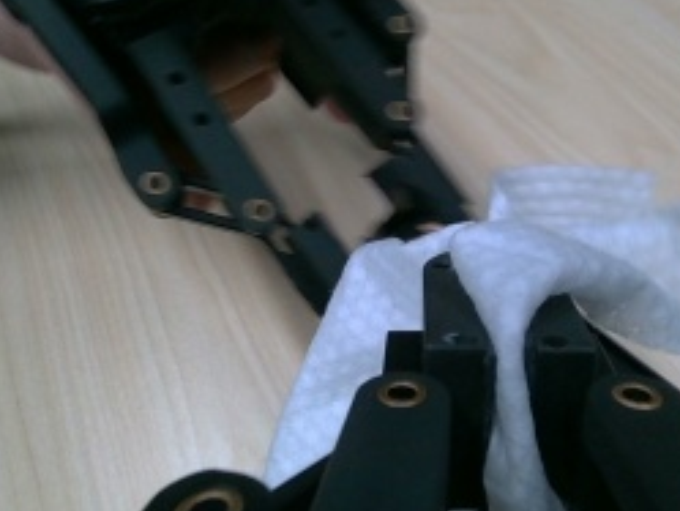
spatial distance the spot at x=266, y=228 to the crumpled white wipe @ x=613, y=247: 77 mm
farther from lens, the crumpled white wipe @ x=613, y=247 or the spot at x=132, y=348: the spot at x=132, y=348
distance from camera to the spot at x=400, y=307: 94 mm
